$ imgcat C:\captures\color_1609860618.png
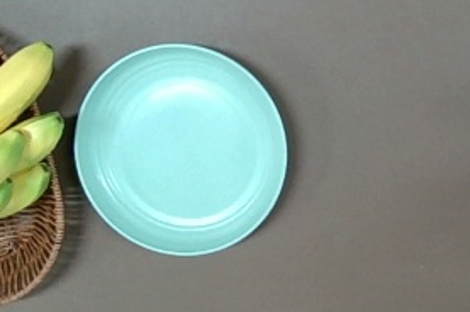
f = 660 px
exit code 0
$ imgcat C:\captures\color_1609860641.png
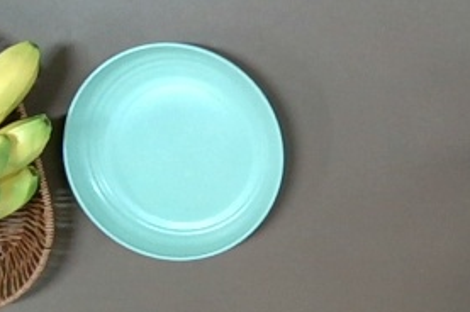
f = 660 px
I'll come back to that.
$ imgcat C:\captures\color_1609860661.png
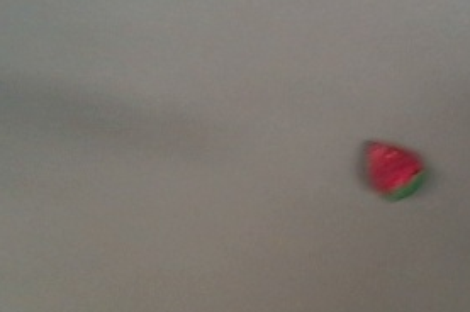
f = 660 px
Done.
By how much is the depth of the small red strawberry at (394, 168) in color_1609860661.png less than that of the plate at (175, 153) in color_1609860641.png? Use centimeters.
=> 20.3 cm.
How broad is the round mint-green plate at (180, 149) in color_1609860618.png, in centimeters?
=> About 19.9 cm.
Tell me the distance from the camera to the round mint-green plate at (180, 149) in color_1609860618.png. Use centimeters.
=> About 62.5 cm.
